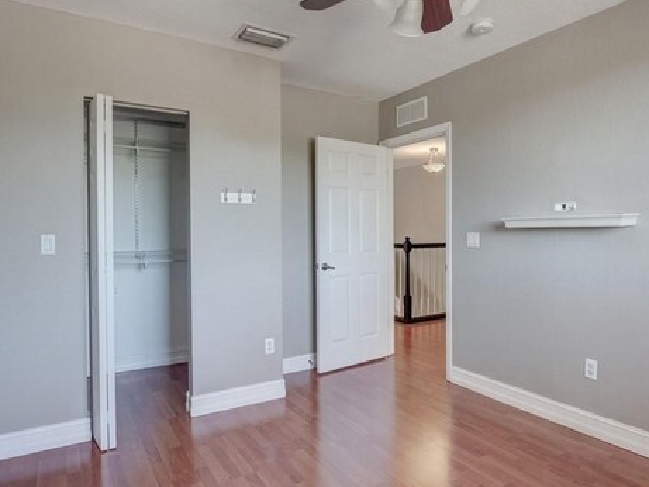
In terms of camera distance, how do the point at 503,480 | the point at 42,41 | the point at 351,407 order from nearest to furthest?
the point at 503,480 < the point at 42,41 < the point at 351,407

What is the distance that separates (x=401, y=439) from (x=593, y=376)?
4.09ft

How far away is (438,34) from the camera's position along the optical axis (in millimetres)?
2913

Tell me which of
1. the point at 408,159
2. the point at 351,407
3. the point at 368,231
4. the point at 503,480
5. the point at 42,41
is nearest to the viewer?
the point at 503,480

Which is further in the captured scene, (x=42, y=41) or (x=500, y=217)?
(x=500, y=217)

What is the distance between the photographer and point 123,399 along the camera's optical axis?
3421 mm

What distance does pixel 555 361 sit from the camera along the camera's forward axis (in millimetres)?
2877

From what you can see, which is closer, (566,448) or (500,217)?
(566,448)

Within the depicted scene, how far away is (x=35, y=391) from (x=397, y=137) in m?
3.43

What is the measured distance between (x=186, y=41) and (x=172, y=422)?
2567 millimetres

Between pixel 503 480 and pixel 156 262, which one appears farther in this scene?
pixel 156 262

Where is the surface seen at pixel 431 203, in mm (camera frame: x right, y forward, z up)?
(2075, 8411, 777)

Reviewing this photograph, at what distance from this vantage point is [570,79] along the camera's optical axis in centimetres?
275

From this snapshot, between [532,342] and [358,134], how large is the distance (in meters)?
2.51

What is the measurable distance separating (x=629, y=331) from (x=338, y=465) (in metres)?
1.82

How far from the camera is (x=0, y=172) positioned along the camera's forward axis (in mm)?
2553

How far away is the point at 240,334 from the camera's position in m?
3.28

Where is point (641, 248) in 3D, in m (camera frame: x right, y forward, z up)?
(1.79, 2.41, -0.03)

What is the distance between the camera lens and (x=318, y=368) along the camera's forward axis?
3925 millimetres

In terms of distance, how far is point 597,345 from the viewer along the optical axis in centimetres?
264

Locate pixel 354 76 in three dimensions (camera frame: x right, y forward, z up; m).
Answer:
(0.26, 3.75, 1.43)

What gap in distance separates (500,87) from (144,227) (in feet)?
10.8

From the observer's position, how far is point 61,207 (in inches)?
106
